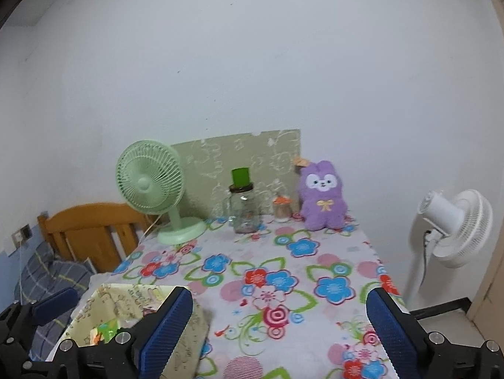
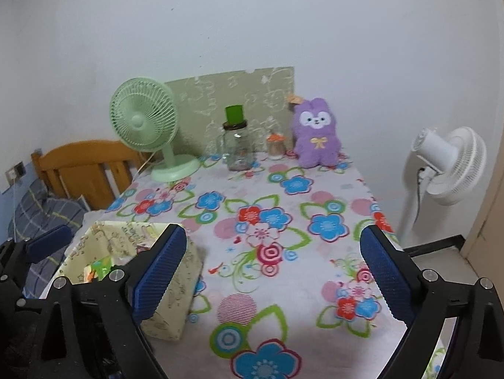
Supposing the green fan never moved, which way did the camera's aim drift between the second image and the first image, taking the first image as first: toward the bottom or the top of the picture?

the bottom

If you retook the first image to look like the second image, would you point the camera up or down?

down

